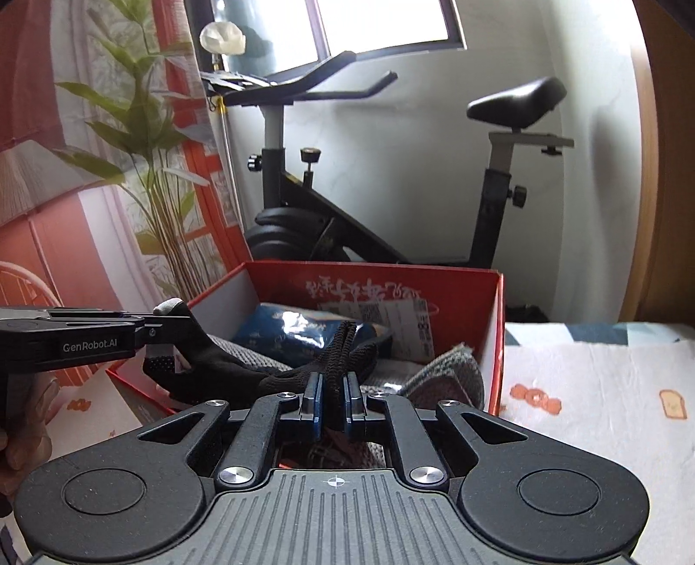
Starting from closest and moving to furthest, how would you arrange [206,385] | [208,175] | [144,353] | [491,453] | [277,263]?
[491,453] < [206,385] < [144,353] < [277,263] < [208,175]

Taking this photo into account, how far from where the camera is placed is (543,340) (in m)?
0.351

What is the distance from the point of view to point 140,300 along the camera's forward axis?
1.884 ft

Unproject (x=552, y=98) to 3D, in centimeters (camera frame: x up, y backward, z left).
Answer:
(38.4, -41.2, -41.3)

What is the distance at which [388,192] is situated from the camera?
1028 mm

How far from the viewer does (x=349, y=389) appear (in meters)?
0.120

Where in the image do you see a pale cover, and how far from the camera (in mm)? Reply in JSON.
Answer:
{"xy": [600, 390], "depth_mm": 254}

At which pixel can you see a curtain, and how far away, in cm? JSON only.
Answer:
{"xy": [108, 151], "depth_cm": 45.6}

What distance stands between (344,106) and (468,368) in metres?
1.009

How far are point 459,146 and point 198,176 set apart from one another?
29.31 inches

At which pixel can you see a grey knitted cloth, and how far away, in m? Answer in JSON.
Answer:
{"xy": [451, 370], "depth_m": 0.180}

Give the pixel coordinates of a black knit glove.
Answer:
[243, 370]

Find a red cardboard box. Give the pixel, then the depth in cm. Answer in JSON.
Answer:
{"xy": [495, 347], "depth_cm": 19.5}

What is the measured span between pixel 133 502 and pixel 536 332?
456mm

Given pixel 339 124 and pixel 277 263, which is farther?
pixel 339 124

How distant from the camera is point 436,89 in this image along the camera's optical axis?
78.5 centimetres

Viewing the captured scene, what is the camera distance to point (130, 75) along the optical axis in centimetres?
44.4

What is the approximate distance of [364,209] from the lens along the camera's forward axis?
1.100m

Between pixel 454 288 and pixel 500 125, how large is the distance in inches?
20.38

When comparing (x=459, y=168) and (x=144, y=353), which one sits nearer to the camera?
(x=144, y=353)

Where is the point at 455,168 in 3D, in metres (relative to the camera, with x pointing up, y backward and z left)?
(0.415, -0.894, -0.378)

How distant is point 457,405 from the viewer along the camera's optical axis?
3.67 inches
